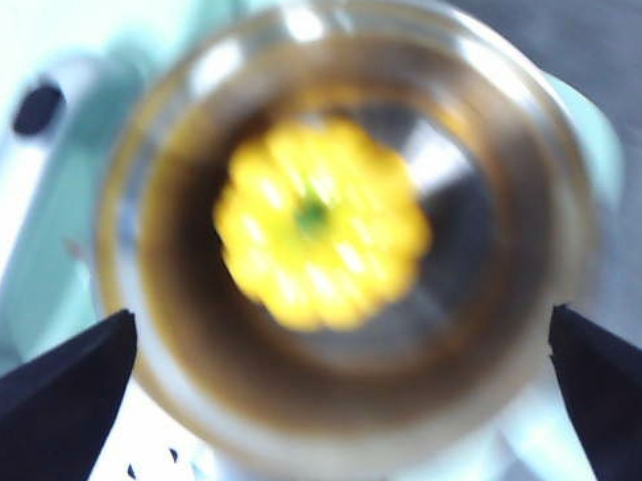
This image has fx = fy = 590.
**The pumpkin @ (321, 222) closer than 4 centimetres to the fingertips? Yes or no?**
No.

